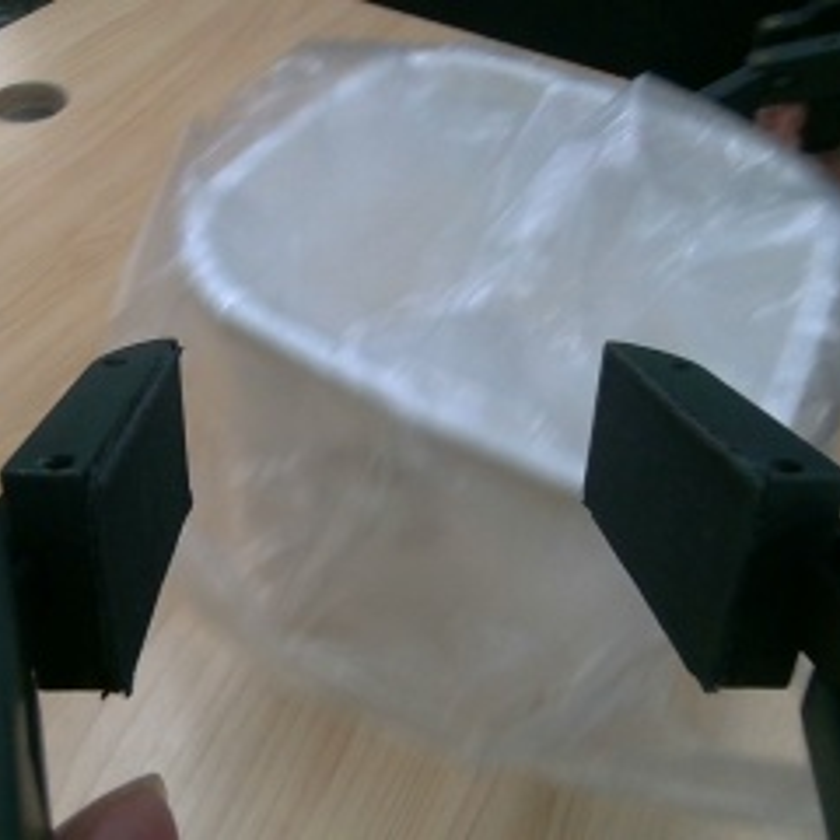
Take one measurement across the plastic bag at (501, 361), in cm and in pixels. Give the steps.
True size ≈ 20.4 cm
Edges: (433, 739), (554, 68)
Size in pixels = √((554 - 433)² + (739 - 68)²) = 682 px
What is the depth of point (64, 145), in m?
0.444
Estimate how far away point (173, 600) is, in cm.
27.2
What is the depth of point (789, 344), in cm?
14.5
